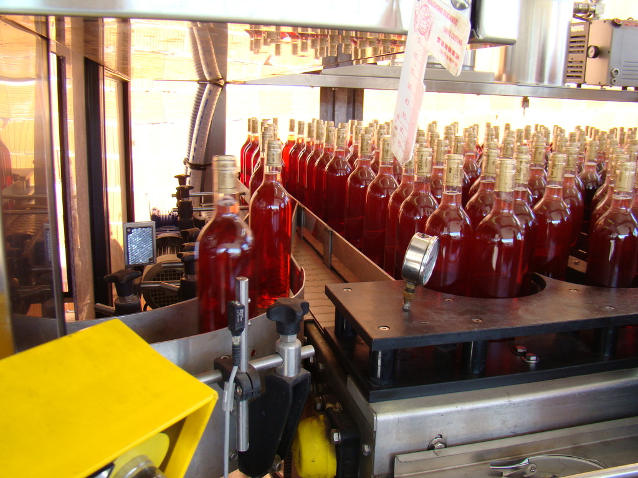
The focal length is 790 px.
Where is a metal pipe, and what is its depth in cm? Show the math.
Position in the image: (242, 364)
Edges: (242, 277), (242, 450)
Size in the image = 450 - 277 = 173 px
Physical size ≈ 26.3 cm
Distance from the camera = focal length * physical size / size in the image = 790 * 26.3 / 173 = 120.1 cm
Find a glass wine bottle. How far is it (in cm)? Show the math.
Position in the image: (223, 253)
Edges: (218, 328), (230, 157)
Size in the image = sqrt((230 - 218)^2 + (328 - 157)^2) = 171 px
Physical size ≈ 31.2 cm
Distance from the camera = focal length * physical size / size in the image = 790 * 31.2 / 171 = 144.1 cm
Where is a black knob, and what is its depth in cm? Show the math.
Position in the image: (288, 315)
Edges: (276, 322), (308, 302)
Size in the image = sqrt((308 - 276)^2 + (322 - 302)^2) = 38 px
Physical size ≈ 5.7 cm
Distance from the camera = focal length * physical size / size in the image = 790 * 5.7 / 38 = 118.5 cm
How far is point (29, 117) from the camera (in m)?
1.337
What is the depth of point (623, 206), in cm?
162.1
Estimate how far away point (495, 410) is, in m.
1.379
